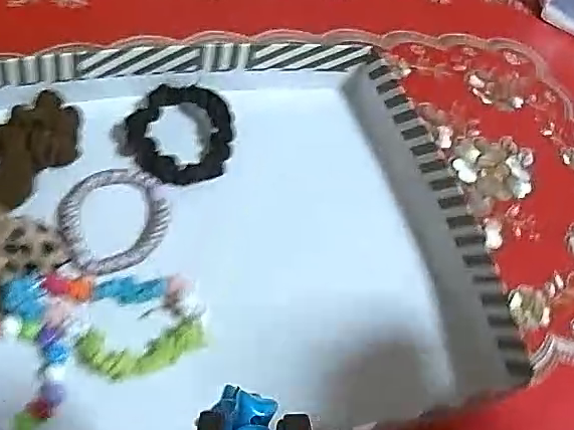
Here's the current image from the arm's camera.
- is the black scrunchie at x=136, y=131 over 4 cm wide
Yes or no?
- Yes.
